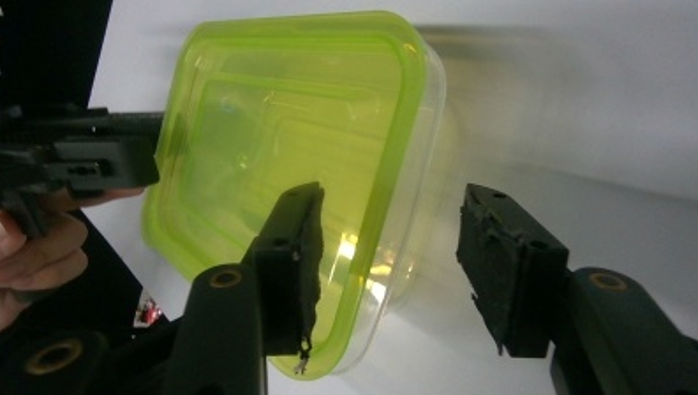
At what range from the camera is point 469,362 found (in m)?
0.13

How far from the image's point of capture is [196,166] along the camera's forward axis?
0.619ft

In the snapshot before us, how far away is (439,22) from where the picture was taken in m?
0.15

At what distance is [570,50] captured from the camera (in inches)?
4.68

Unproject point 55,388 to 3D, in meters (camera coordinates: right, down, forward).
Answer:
(-0.035, 0.023, 0.046)

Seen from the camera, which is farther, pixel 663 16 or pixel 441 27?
pixel 441 27

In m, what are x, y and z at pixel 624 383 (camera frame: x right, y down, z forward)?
(0.035, 0.024, 0.048)

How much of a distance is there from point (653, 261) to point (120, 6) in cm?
52.5

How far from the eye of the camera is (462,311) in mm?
134

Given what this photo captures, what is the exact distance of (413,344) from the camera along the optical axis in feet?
0.48

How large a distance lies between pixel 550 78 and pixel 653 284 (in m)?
0.07

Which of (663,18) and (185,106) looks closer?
(663,18)

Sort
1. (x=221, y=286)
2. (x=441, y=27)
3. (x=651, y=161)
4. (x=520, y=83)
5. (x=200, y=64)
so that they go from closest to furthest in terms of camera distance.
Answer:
(x=221, y=286)
(x=651, y=161)
(x=520, y=83)
(x=441, y=27)
(x=200, y=64)

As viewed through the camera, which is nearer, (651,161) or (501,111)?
(651,161)

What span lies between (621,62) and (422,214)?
0.08 metres

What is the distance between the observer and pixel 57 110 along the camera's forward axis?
0.781 feet

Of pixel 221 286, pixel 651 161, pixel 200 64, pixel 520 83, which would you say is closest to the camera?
pixel 221 286

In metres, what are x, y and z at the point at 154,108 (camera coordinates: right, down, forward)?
(-0.170, -0.078, 0.336)

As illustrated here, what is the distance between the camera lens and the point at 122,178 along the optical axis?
177 millimetres

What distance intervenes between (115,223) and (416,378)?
1.123 feet

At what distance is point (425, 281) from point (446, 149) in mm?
51

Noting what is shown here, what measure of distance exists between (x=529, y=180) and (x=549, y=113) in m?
0.02

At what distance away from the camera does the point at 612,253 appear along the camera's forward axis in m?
0.11
